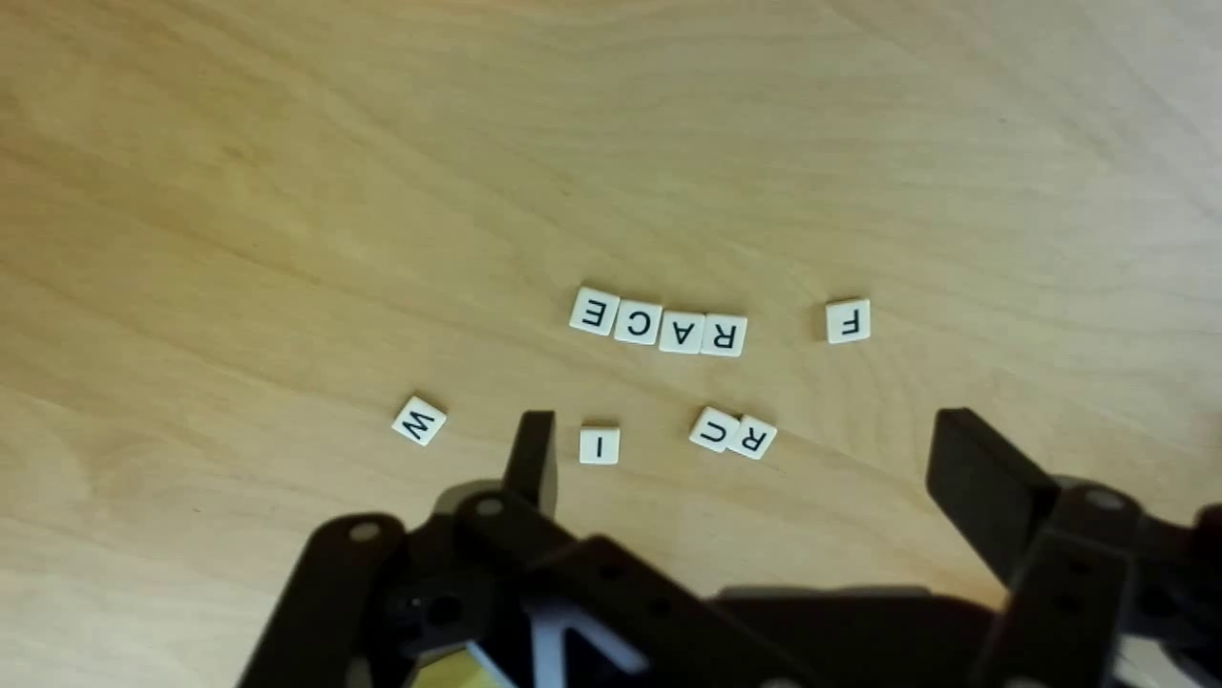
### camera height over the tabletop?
11.5 in

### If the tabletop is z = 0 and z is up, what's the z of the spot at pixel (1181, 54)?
0.0 in

